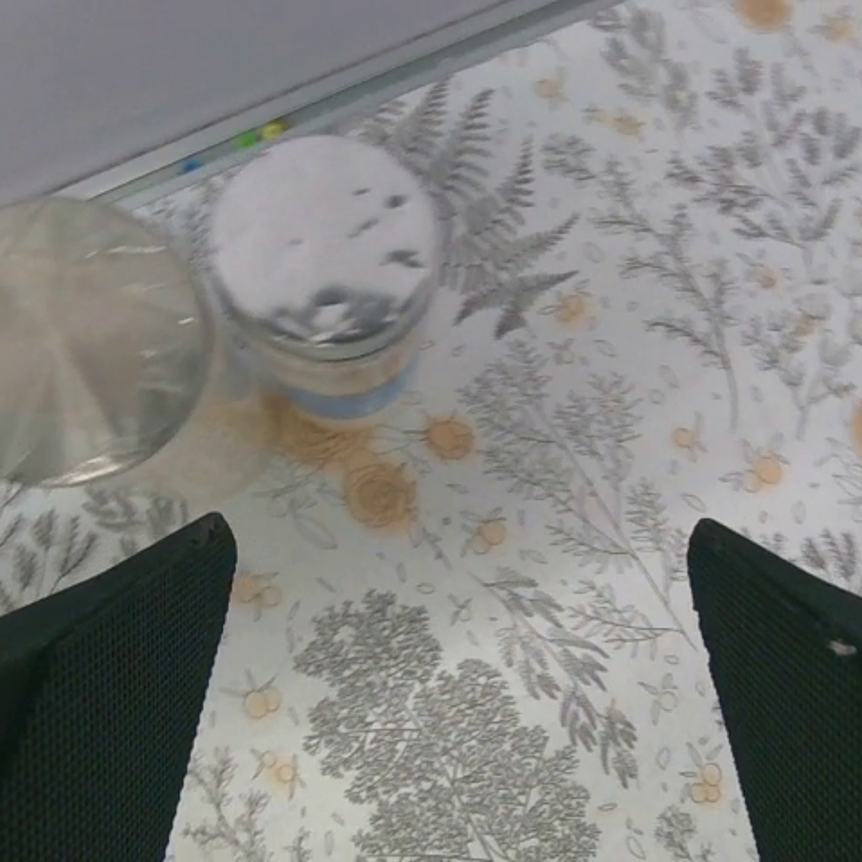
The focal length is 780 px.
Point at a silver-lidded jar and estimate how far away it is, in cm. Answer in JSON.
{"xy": [326, 240], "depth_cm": 19.0}
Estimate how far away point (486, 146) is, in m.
0.358
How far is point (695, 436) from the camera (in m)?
0.353
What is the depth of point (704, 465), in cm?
35.2
